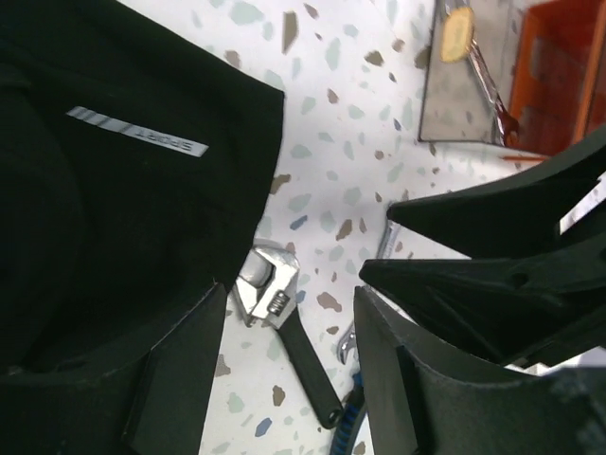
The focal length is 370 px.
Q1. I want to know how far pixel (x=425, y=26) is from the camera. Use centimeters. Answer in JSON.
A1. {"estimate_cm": 31.0}

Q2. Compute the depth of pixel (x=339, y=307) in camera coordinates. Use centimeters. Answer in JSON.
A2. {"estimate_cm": 30.9}

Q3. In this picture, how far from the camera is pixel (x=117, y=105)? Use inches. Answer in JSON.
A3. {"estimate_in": 6.9}

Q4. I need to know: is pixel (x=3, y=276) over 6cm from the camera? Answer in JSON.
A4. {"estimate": true}

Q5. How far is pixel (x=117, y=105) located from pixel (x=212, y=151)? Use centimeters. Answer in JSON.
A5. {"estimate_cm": 5.4}

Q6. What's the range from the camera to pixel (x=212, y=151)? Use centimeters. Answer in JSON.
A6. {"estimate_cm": 21.2}

